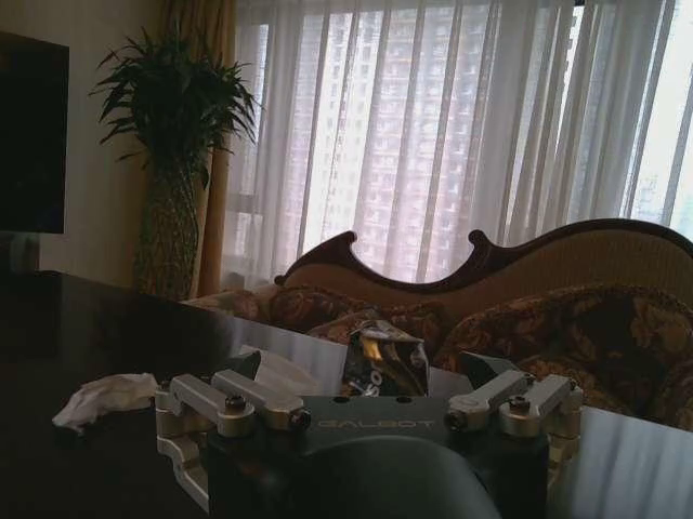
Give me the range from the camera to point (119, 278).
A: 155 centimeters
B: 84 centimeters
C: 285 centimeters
C: 285 centimeters
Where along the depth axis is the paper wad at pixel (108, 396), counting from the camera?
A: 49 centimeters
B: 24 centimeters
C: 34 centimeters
C: 34 centimeters
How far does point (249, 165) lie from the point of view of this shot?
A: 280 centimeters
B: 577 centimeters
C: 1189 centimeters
A: 280 centimeters
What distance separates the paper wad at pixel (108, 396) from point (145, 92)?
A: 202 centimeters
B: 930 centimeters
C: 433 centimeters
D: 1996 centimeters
A: 202 centimeters
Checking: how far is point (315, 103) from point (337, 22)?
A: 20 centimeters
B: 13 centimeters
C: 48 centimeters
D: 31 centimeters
C: 48 centimeters
